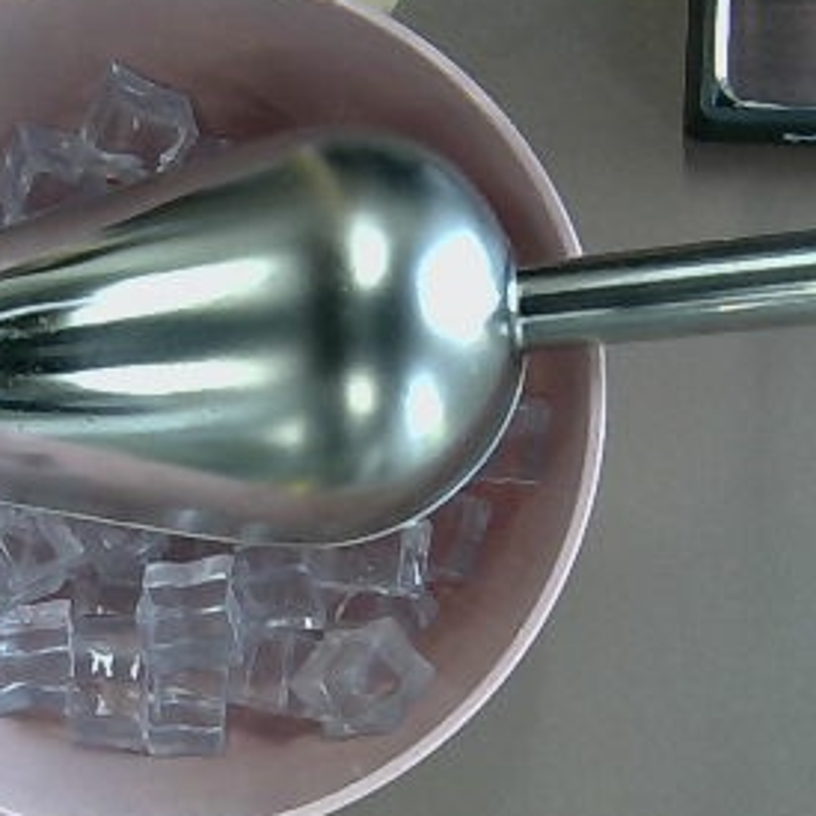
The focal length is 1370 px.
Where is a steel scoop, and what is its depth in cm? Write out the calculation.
Location: (271, 345)
Edge pixels: (388, 138), (492, 445)
Apparent size = √((492 - 388)² + (445 - 138)²) = 324 px
Physical size ≈ 6.9 cm
Distance from the camera = focal length × physical size / apparent size = 1370 × 6.9 / 324 = 29.2 cm
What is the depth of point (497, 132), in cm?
30.4
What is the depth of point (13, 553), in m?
0.340
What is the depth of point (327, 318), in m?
0.288
